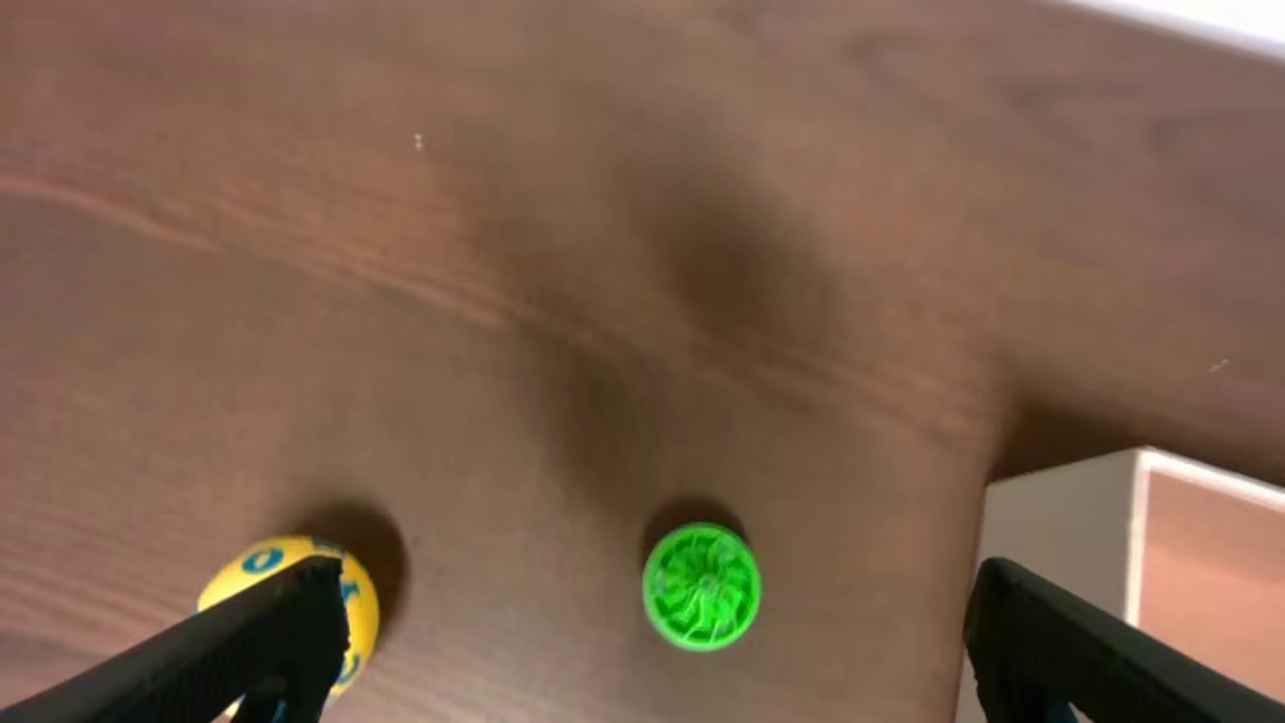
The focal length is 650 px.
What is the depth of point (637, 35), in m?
0.409
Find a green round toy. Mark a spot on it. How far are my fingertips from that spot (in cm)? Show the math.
Where the fingertips would meet: at (640, 593), depth ≈ 9.5 cm
Green round toy: at (703, 589), depth ≈ 28.1 cm
Ahead = object depth - fingertip depth = 28.1 - 9.5 = 18.6 cm
Right of the fingertips ≈ 2.5 cm
Down from the fingertips ≈ 6.4 cm
Total distance = √(ahead² + right² + down²) = √(18.6² + 2.5² + 6.4²) = 19.8 cm
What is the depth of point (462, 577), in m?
0.298
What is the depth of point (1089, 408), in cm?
35.6
